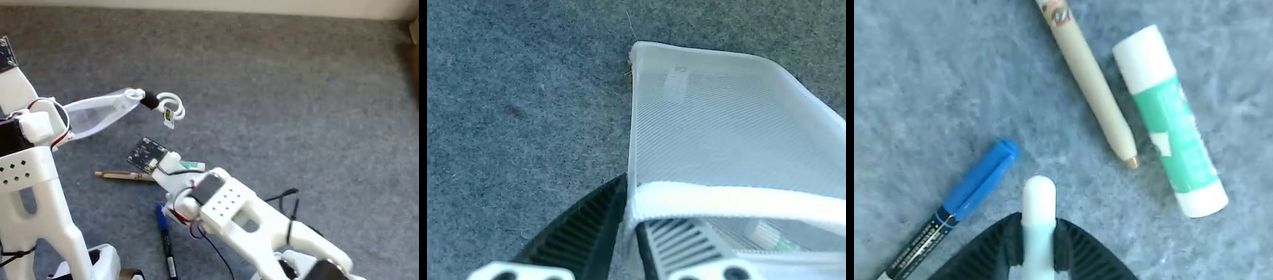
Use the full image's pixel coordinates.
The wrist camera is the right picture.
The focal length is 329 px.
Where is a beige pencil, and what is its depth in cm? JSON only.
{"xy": [1088, 70], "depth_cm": 14.0}
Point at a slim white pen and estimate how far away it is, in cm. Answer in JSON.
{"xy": [1038, 199], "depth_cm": 12.2}
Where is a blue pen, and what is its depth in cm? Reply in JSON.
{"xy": [950, 224], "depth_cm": 14.7}
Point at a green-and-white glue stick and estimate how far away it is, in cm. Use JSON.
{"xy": [1169, 121], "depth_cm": 13.5}
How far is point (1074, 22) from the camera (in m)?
0.138
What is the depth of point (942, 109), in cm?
14.7
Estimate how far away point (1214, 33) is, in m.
0.148
